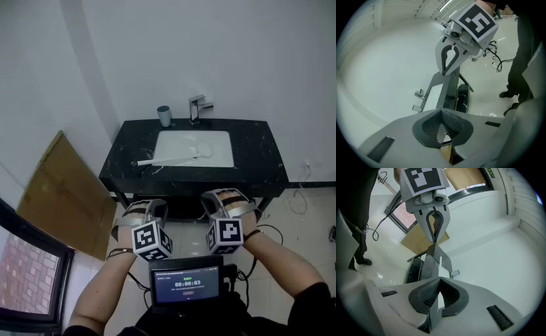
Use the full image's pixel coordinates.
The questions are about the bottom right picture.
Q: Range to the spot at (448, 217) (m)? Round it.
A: I'd say 0.13 m.
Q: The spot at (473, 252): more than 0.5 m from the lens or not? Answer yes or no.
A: Yes
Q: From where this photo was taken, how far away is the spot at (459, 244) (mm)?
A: The camera is 992 mm from the spot at (459, 244).
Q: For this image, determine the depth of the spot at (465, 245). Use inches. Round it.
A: Close to 35 in.
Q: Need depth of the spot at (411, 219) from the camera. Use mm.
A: Somewhere near 1394 mm.
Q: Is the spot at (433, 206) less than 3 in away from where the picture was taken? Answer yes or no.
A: No
